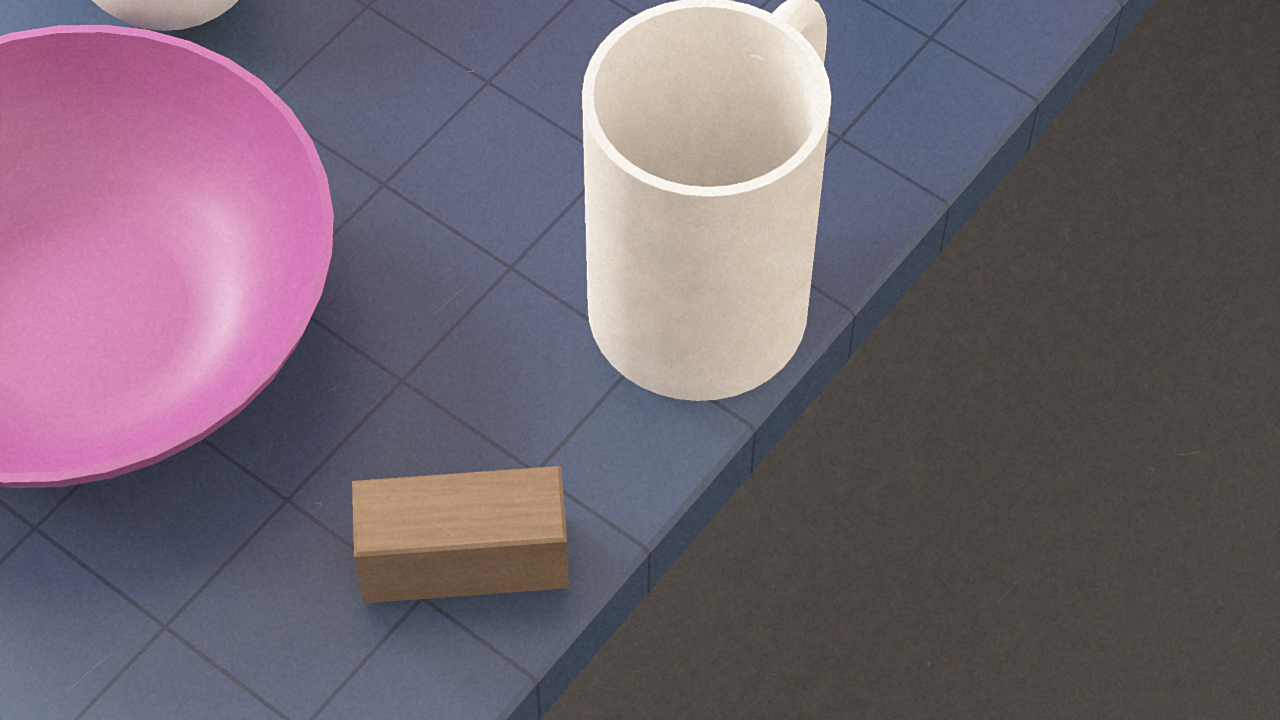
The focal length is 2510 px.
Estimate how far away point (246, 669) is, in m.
0.73
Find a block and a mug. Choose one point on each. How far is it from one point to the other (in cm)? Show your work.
Block: pixel (460, 534), depth ≈ 71.8 cm
Mug: pixel (696, 251), depth ≈ 70.9 cm
Gap across the image ≈ 10.5 cm
Depth gap = 71.8 − 70.9 = 0.9 cm
Distance = √(gap across the image² + depth gap²) = √(10.5² + 0.9²) = 10.5 cm
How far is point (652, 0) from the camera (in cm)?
86.3
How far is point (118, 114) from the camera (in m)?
0.81
